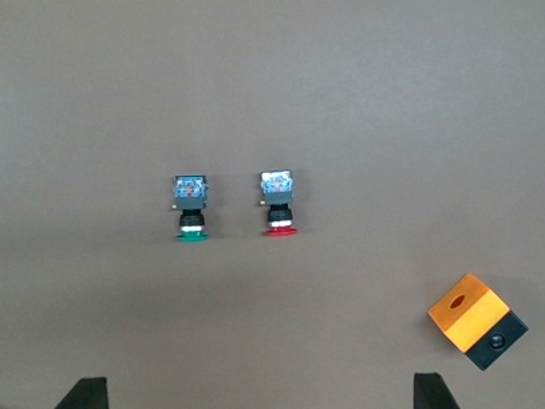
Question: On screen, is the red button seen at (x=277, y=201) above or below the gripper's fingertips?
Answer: Above

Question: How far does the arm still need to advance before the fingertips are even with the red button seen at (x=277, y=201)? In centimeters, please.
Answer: Roughly 44.3 centimeters

